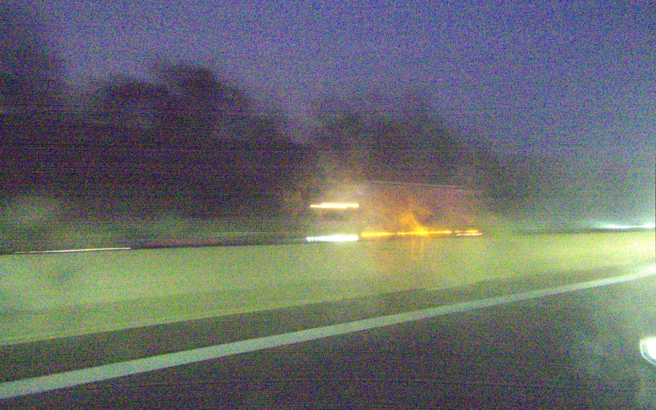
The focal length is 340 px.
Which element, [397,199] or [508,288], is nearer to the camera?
[508,288]

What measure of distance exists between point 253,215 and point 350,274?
79.9ft

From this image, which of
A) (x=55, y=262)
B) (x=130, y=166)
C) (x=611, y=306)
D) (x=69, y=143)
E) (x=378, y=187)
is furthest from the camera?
(x=69, y=143)

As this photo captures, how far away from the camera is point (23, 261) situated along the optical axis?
3792 millimetres

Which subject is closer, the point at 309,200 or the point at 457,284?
the point at 457,284

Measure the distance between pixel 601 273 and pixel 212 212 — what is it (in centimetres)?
2733

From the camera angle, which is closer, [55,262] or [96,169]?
[55,262]

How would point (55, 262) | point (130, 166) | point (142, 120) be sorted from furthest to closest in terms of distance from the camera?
point (130, 166) → point (142, 120) → point (55, 262)

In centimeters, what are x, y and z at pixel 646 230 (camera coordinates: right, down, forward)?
(1094, 78, 1163)

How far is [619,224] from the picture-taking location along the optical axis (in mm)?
11406

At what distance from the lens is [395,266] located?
6.36m

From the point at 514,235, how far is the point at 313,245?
5.36 m

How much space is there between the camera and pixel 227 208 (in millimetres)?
30255

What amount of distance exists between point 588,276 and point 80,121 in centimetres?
4187

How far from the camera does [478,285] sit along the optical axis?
265 inches

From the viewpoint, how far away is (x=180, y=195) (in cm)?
2927

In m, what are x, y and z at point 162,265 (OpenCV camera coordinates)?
(-2.23, 0.74, 4.45)

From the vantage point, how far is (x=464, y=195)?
2481cm

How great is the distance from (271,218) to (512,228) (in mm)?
23287

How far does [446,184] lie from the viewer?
78.9ft

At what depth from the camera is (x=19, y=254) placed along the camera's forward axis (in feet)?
12.4

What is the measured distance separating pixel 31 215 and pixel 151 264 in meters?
24.5

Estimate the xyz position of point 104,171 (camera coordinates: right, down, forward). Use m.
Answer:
(-18.24, -2.82, 27.09)
